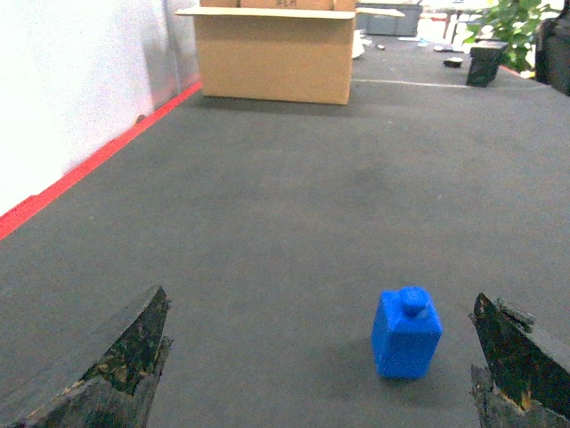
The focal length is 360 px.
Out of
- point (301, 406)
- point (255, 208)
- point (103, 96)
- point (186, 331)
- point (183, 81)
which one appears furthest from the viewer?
point (183, 81)

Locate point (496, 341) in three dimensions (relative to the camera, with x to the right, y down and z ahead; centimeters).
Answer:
(5.1, 2.9, 8.9)

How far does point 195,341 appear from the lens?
373 millimetres

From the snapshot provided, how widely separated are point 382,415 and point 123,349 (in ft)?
0.976

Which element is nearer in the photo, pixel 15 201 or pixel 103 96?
pixel 15 201

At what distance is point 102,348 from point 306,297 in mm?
363

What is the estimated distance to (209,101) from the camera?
1.111 metres

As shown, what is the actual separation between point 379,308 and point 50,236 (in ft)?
1.567

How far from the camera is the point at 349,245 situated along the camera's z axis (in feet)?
1.676

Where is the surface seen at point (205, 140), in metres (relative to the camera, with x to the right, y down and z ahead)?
(-0.204, -0.195, 0.846)

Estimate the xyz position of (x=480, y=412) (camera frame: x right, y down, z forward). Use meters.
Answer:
(0.049, 0.050, 0.094)

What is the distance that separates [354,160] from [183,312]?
49.7 centimetres

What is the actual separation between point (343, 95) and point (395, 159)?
39.0 cm

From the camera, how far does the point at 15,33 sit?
579 mm

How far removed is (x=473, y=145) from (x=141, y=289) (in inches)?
31.14

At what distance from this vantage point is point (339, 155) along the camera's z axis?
0.785 meters

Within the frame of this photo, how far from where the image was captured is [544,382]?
7.2cm

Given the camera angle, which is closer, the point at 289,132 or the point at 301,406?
the point at 301,406

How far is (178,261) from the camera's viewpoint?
0.480 meters

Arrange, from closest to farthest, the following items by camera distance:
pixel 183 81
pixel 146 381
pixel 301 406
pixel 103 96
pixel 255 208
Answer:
pixel 146 381
pixel 301 406
pixel 255 208
pixel 103 96
pixel 183 81

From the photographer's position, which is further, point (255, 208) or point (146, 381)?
point (255, 208)

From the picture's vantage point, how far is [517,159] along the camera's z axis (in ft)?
2.605

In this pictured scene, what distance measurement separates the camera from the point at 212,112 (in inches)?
40.13
